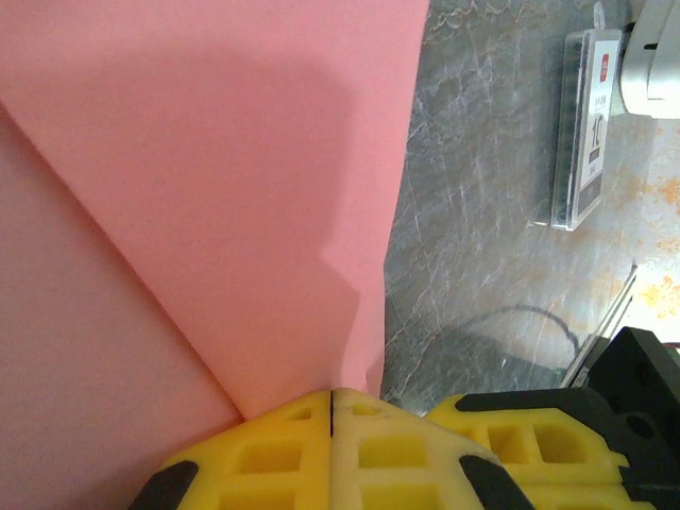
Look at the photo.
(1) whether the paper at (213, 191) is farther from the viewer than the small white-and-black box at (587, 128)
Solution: No
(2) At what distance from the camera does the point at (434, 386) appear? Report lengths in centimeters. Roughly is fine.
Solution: 14 centimeters
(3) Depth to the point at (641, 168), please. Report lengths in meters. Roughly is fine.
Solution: 0.43 meters
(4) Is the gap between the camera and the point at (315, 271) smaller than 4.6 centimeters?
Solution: No
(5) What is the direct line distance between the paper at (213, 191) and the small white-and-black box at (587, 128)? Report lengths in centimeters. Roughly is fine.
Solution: 19 centimeters
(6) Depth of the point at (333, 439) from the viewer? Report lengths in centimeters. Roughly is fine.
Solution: 7 centimeters
